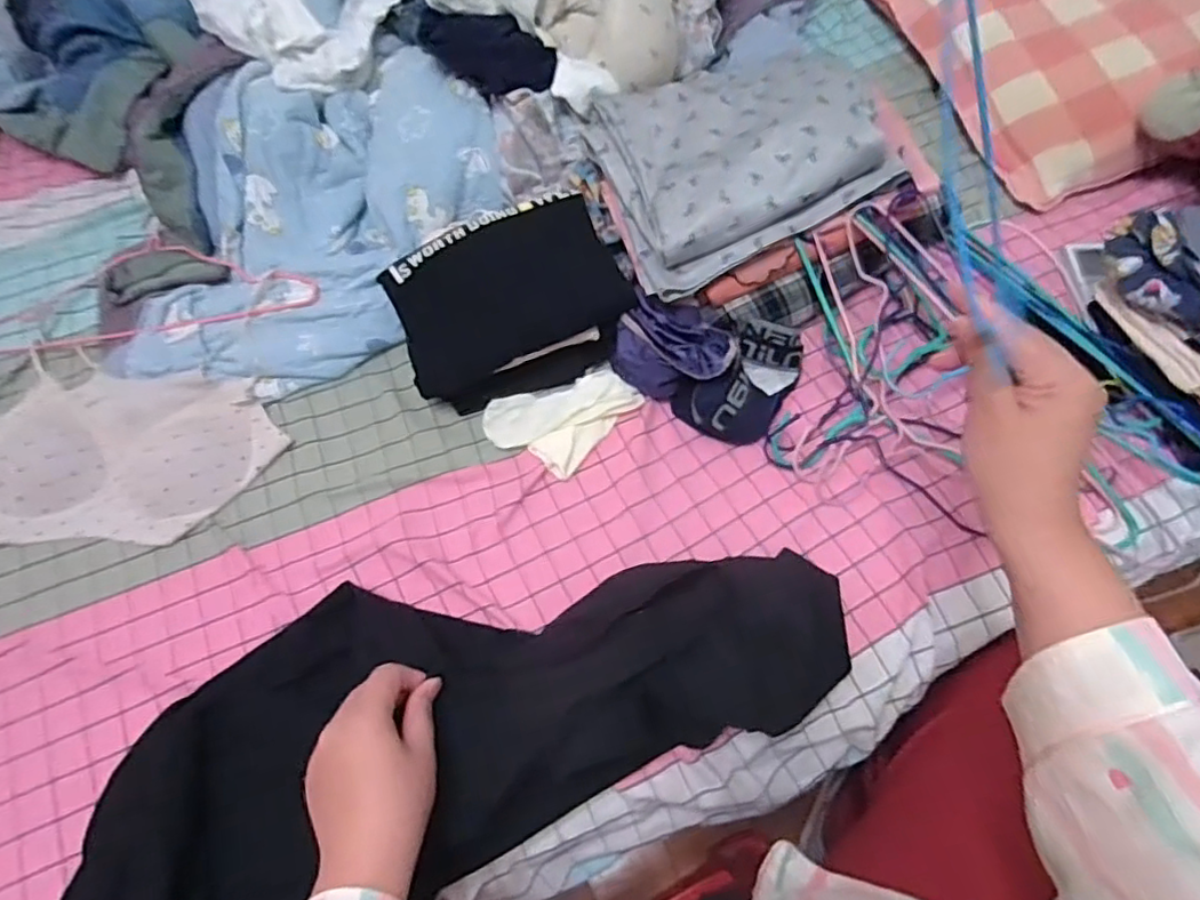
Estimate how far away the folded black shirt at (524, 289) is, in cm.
73.3
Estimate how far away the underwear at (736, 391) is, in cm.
71.0
